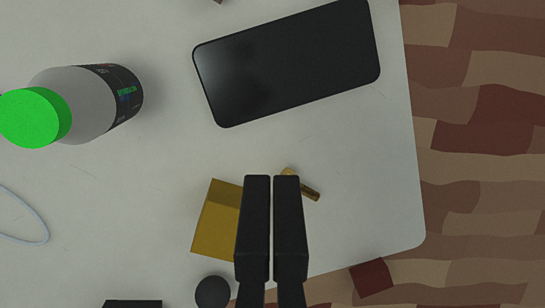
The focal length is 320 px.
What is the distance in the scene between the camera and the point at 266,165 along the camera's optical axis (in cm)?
31.2

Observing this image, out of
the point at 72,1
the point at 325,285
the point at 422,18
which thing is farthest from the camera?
the point at 325,285

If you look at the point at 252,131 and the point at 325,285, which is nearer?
the point at 252,131

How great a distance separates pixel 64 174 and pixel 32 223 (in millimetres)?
63

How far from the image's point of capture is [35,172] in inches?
11.52

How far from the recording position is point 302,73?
280 mm

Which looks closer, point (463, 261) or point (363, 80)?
point (363, 80)

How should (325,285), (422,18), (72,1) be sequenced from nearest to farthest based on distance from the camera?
(72,1) < (422,18) < (325,285)

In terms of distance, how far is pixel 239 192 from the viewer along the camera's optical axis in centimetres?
30.0

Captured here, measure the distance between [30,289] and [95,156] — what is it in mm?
166

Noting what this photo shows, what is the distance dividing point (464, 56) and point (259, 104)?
0.20 meters

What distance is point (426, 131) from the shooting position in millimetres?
318

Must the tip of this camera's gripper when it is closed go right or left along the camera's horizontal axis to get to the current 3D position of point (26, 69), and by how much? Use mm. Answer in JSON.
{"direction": "left", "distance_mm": 206}

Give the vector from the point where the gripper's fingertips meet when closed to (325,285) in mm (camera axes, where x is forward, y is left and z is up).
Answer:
(253, -62, -140)

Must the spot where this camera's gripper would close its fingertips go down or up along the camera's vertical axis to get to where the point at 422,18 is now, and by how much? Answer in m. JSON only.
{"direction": "up", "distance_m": 0.133}

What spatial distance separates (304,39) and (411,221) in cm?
22.7

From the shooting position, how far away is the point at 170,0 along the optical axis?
10.25 inches

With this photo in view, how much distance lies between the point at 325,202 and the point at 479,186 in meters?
0.17

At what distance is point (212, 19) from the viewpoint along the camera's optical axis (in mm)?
268

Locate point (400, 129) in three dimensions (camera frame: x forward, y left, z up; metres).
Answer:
(0.313, -0.127, 0.024)

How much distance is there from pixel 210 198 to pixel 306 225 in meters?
0.12

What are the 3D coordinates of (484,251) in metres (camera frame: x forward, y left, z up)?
(0.370, -0.247, -0.114)

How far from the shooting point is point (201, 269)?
13.41 inches

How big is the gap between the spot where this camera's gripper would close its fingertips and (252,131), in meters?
0.19

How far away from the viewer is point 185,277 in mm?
342

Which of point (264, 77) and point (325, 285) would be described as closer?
point (264, 77)

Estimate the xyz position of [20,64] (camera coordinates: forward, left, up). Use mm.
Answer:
(264, 210, 75)
